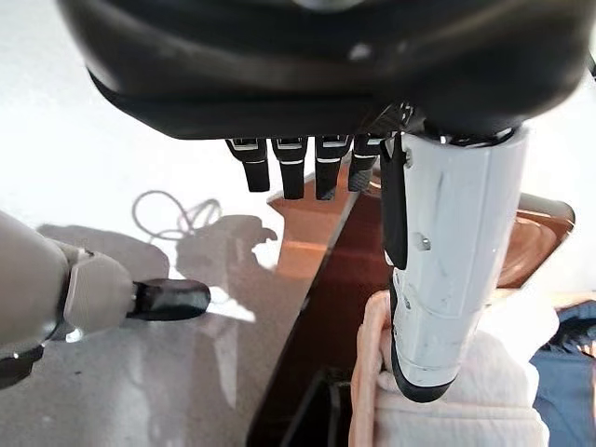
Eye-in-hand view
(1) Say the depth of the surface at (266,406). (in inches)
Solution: 15.1
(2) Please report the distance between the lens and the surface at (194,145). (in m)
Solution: 0.564
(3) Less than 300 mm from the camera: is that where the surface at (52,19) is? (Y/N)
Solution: N
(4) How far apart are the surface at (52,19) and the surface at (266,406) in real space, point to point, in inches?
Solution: 29.5
